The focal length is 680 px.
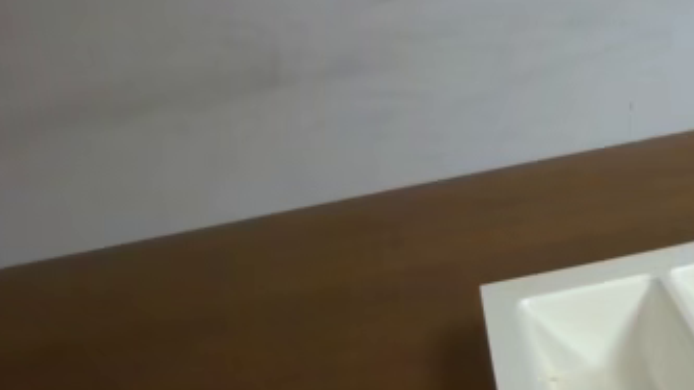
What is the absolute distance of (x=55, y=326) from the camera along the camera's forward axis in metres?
0.573

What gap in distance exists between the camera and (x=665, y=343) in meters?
0.300

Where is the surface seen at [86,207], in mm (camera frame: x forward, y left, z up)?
(676, 234, -14)

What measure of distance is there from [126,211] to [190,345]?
227 millimetres

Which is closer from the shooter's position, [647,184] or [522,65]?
[647,184]

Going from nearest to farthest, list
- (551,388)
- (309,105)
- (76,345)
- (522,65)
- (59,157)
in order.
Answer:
1. (551,388)
2. (76,345)
3. (522,65)
4. (309,105)
5. (59,157)

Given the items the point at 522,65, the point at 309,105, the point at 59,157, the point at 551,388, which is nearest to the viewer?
the point at 551,388

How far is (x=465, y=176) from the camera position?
0.613 metres

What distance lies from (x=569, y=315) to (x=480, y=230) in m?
0.187

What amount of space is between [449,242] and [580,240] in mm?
101

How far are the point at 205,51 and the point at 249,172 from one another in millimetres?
109

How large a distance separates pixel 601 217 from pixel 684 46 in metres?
0.183

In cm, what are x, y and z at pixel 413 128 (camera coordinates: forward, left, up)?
(60.3, -6.1, 5.8)

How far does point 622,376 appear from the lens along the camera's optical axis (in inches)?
12.77

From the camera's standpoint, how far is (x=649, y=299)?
0.318 m

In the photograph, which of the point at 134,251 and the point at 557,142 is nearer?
the point at 557,142

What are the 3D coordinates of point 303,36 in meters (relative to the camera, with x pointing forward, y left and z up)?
(0.587, 0.032, 0.129)

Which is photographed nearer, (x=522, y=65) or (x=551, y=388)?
(x=551, y=388)

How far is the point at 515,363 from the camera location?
29.0cm

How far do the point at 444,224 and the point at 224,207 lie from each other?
0.221 metres

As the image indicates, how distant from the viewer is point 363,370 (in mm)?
401

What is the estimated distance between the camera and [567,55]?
1.832ft

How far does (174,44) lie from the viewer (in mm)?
605
